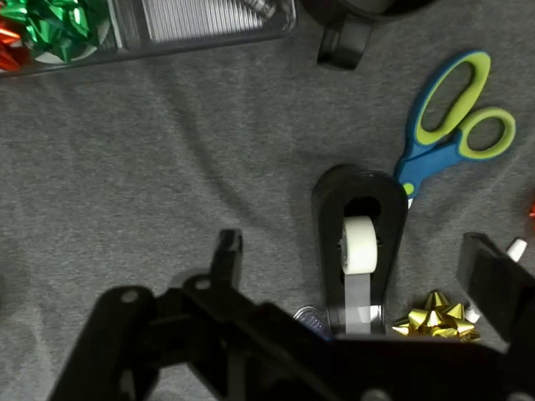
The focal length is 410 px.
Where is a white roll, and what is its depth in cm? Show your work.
Location: (358, 243)
Opposite edges: (357, 216), (360, 273)
Size in the image = sqrt((360 - 357)^2 + (273 - 216)^2) = 57 px
True size: about 4.1 cm
Distance from the camera = focal length * true size / size in the image = 410 * 4.1 / 57 = 29.5 cm
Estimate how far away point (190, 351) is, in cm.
11.5
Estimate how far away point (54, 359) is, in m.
0.368
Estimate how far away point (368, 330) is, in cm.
30.7
